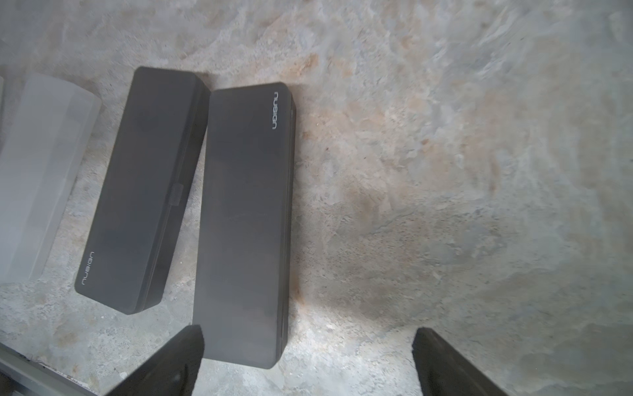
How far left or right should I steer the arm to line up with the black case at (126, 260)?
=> left 16.0 centimeters
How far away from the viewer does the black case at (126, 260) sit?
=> ~19.2 centimeters
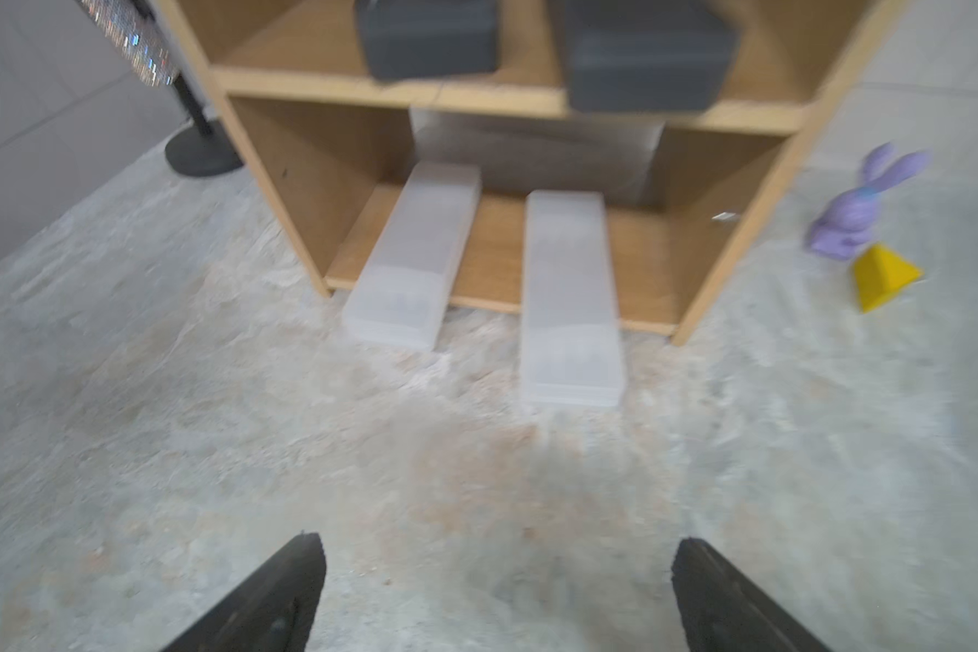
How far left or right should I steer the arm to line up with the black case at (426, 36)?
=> left 3.5 centimeters
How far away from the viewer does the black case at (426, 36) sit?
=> ~16.5 centimeters
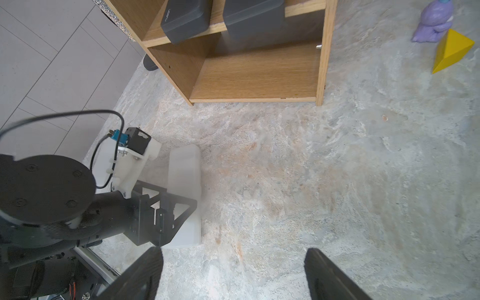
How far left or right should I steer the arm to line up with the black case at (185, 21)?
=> left 7.2 centimeters
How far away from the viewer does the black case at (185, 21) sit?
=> ~24.2 centimeters
